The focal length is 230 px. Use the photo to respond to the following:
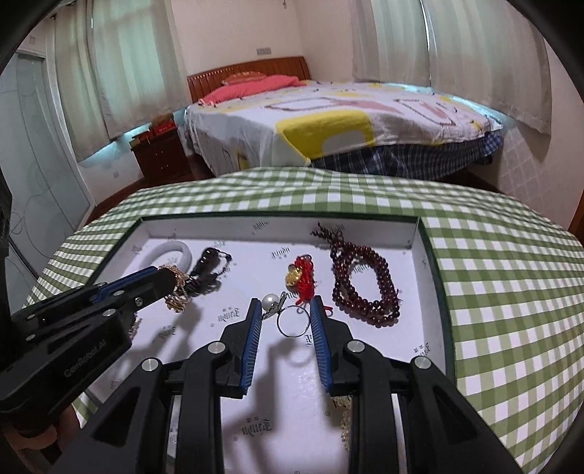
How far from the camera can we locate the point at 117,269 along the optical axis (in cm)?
22.2

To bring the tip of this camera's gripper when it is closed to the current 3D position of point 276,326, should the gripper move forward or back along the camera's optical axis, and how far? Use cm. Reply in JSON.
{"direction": "forward", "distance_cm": 2.9}

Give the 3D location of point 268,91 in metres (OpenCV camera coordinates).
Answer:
(-0.138, -1.369, 1.569)

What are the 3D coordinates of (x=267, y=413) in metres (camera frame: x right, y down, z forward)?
(-0.011, 0.102, 0.112)

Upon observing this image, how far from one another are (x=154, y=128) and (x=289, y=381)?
2.19 meters

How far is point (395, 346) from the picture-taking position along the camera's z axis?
0.13 metres

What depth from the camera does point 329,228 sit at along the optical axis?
0.654ft

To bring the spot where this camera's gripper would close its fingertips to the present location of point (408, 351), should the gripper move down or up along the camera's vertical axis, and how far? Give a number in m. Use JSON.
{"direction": "down", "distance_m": 0.033}

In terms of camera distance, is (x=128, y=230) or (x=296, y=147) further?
(x=296, y=147)

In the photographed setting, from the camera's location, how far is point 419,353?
121 millimetres

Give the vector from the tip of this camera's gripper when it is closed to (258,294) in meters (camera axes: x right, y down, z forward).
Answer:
(-0.022, 0.000, 0.054)

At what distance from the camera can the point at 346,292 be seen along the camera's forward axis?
0.539 ft

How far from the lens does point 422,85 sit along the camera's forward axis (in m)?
1.00

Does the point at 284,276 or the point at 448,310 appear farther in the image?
the point at 284,276

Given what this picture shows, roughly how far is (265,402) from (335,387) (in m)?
0.08

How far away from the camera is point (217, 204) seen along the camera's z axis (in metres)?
0.30

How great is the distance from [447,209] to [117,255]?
1.345 ft

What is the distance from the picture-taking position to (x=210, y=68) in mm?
1631

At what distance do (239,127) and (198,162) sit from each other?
1.76 meters

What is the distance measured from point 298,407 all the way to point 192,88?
247.6 cm

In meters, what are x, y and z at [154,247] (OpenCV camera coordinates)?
(-0.170, -0.004, 0.259)

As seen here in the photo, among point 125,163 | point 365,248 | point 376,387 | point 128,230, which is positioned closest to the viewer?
point 376,387

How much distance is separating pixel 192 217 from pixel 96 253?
0.23m

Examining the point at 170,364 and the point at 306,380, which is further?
the point at 306,380

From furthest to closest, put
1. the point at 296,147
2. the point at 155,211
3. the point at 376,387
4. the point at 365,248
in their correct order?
the point at 296,147
the point at 155,211
the point at 365,248
the point at 376,387

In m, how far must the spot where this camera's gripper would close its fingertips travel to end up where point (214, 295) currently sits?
0.09

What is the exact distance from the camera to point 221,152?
0.79m
